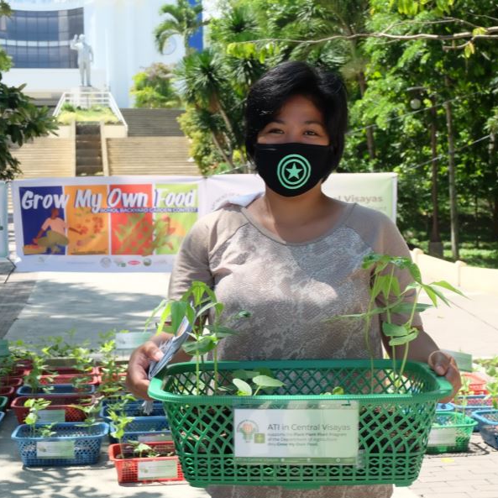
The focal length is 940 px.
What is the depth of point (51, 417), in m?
6.520
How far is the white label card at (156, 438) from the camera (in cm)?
595.7
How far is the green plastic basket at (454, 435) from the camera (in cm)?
625.0
